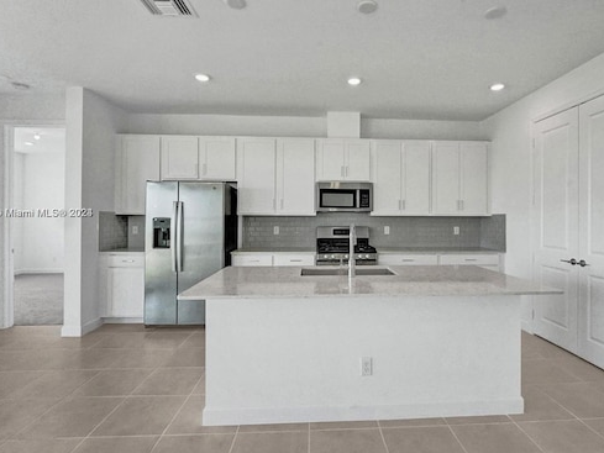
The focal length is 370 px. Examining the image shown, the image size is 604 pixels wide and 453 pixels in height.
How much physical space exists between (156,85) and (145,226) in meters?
1.78

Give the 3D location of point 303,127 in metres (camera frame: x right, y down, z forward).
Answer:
(0.03, -1.39, 5.11)

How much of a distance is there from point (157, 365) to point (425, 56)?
3.61 meters

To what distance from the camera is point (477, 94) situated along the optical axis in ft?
13.0

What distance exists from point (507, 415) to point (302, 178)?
3399 millimetres

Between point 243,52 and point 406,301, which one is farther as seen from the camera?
point 243,52

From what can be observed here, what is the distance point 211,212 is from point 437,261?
290cm

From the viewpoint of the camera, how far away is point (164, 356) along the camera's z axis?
12.0 ft

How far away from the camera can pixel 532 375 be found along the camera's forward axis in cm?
293

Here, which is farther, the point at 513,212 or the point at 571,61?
the point at 513,212

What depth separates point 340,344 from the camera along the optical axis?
2412 millimetres

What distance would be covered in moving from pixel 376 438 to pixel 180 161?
3936 millimetres

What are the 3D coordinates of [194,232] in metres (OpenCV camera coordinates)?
(-1.27, 0.07, 4.49)

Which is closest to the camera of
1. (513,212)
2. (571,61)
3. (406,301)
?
(406,301)

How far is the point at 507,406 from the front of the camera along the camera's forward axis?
2.39 metres

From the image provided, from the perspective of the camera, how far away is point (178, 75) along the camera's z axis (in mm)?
3695

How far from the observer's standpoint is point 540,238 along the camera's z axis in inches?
146

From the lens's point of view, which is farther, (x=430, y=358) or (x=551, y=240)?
(x=551, y=240)

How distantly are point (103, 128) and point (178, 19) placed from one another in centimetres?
250

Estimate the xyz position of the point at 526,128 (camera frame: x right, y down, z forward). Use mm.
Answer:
(2578, -1119, 3963)

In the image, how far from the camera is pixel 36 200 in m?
8.90

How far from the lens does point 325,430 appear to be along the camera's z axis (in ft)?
7.56

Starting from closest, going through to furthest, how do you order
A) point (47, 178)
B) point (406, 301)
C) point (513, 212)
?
point (406, 301) → point (513, 212) → point (47, 178)
